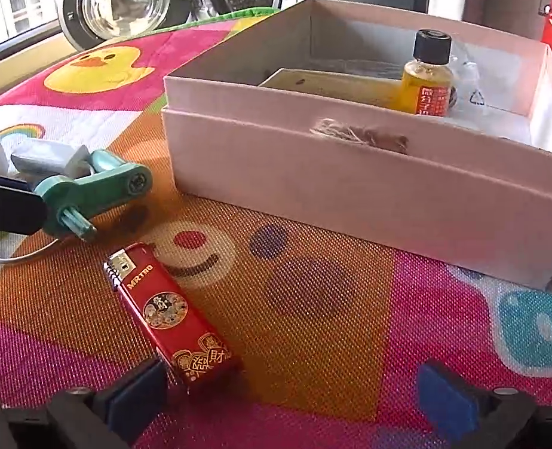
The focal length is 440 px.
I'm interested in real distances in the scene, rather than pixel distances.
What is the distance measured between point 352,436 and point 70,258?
0.156 m

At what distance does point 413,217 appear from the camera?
187mm

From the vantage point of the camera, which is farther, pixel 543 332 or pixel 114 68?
pixel 114 68

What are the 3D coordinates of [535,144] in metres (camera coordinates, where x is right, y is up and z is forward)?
(0.176, 0.058, 0.265)

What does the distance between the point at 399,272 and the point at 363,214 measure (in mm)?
31

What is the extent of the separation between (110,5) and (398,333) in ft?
5.727

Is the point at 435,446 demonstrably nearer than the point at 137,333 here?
Yes

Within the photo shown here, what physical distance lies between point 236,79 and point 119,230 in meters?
0.112

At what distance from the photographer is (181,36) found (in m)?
0.462

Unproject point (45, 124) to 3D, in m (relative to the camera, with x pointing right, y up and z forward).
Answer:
(-0.185, 0.084, 0.320)

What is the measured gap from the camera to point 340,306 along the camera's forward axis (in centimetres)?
17.9

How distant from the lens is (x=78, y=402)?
0.086 metres

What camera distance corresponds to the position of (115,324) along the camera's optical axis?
17.5cm

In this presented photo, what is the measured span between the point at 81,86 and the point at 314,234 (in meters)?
0.287

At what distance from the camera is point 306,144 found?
0.615 ft

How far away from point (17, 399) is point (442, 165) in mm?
192

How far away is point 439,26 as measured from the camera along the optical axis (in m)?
0.298

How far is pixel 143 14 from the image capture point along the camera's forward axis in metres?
1.615

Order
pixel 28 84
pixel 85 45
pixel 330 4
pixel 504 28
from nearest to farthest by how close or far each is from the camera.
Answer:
pixel 330 4
pixel 28 84
pixel 504 28
pixel 85 45

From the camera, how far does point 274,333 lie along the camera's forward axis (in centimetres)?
17.0

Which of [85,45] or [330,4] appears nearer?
[330,4]

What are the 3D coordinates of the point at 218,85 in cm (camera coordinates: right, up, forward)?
(-2.5, 6.1, 19.0)

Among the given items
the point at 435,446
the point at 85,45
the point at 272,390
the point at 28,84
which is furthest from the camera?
the point at 85,45
